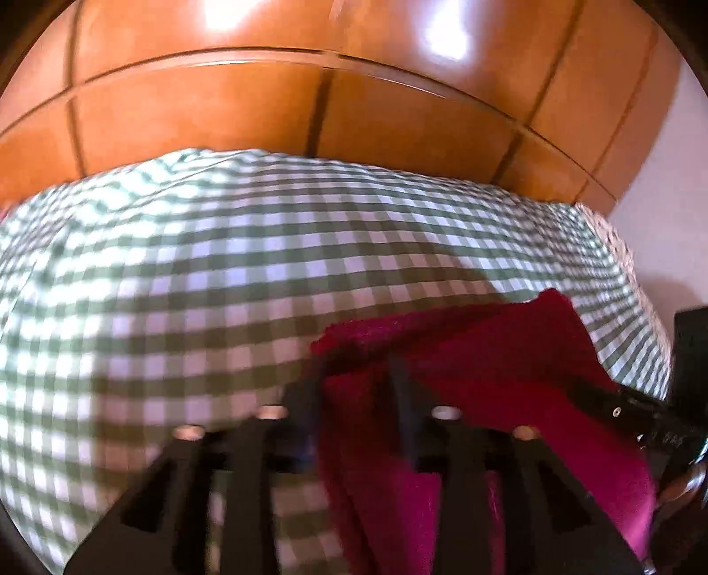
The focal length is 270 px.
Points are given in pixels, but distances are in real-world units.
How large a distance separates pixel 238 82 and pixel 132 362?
33.5 cm

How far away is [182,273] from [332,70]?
1.018 ft

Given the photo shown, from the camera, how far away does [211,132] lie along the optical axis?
28.8 cm

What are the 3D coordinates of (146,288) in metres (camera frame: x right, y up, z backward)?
(-0.150, 0.004, -0.155)

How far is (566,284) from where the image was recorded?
0.304 metres

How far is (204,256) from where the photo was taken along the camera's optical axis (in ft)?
0.603

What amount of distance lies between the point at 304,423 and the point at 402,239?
0.203 meters

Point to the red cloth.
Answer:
(509, 398)

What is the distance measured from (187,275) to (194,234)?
49 millimetres

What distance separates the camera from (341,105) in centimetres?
30.9

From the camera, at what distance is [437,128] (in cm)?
36.2

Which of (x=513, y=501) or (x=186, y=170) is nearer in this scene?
(x=513, y=501)

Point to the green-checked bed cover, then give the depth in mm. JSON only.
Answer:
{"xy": [221, 287], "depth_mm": 171}

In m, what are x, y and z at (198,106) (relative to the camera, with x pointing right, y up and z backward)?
(-0.205, 0.248, -0.251)

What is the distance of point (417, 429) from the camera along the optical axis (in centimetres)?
7.4

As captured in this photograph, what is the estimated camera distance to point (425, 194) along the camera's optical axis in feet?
1.056

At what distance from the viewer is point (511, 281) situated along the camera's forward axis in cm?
25.9

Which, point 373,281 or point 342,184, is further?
point 342,184

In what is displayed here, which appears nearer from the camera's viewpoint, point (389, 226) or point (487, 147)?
point (389, 226)
